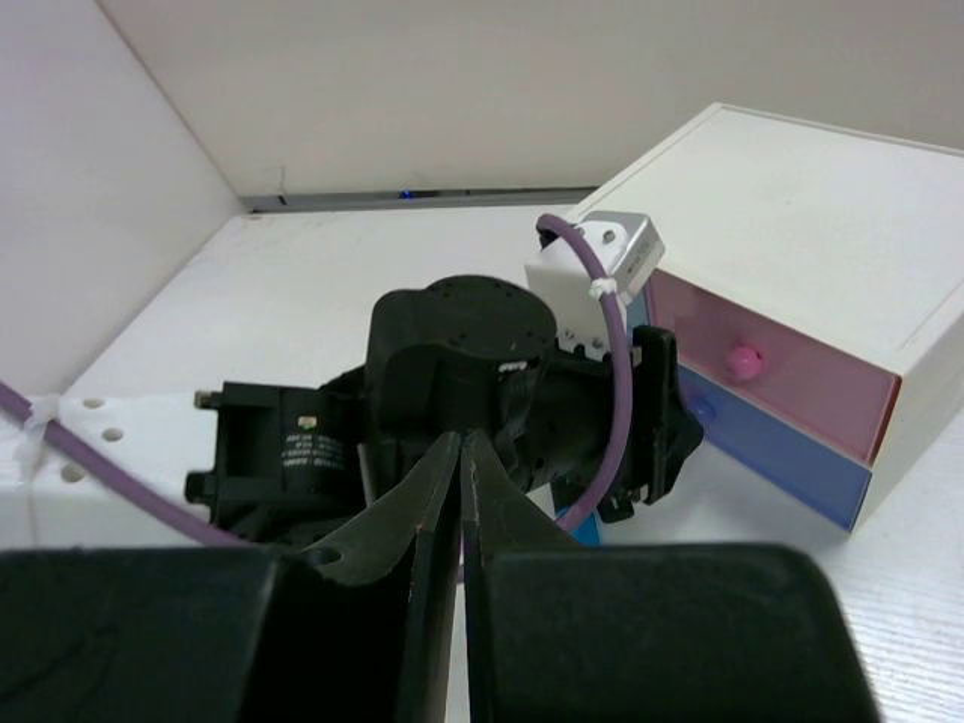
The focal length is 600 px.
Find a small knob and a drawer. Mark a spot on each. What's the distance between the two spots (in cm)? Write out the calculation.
Small knob: pixel (744, 362), depth ≈ 33.2 cm
Drawer: pixel (818, 387), depth ≈ 30.8 cm
Difference in the image plane ≈ 3.2 cm
Depth difference = 33.2 − 30.8 = 2.4 cm
Straight-line distance = √(difference in the image plane² + depth difference²) = √(3.2² + 2.4²) = 4.0 cm
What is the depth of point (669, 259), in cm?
35.0
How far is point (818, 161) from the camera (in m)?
0.369
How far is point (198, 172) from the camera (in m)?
0.898
